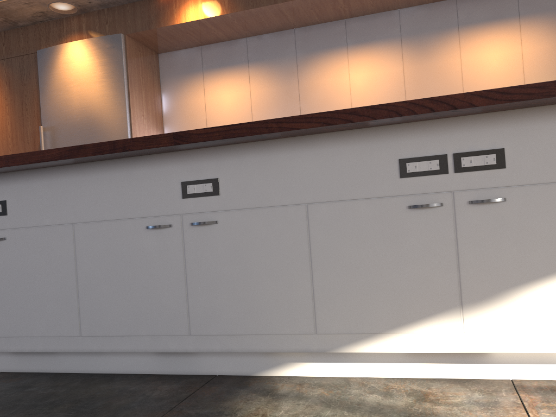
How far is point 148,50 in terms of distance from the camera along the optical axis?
476 centimetres

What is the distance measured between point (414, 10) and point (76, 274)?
3.61 meters

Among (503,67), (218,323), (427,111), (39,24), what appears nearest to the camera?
(427,111)

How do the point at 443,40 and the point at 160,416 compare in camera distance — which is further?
the point at 443,40

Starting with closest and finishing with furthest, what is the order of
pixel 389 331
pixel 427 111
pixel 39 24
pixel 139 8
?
pixel 427 111 < pixel 389 331 < pixel 139 8 < pixel 39 24

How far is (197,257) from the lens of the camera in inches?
74.8

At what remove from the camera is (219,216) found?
1.87 meters

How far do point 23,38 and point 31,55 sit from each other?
0.65 ft

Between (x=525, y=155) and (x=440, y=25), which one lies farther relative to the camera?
(x=440, y=25)

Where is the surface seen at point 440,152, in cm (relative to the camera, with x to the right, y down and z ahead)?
(49, -23, 165)

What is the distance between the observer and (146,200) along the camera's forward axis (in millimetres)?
1959

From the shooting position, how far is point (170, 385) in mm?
1858

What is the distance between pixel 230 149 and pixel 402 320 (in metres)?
0.90

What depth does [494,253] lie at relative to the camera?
161 cm

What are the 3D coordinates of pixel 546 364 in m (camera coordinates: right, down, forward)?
(0.84, 0.49, 1.62)

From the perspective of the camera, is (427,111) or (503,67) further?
(503,67)

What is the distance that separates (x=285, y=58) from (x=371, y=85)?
2.85 ft

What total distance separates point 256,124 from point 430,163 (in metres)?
0.62

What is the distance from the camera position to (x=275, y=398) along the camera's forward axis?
1.63 metres

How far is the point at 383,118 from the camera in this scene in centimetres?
158

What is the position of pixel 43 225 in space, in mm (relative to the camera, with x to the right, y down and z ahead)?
(-1111, 26, 2097)

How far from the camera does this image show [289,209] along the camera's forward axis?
5.89ft

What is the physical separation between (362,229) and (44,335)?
4.81 ft
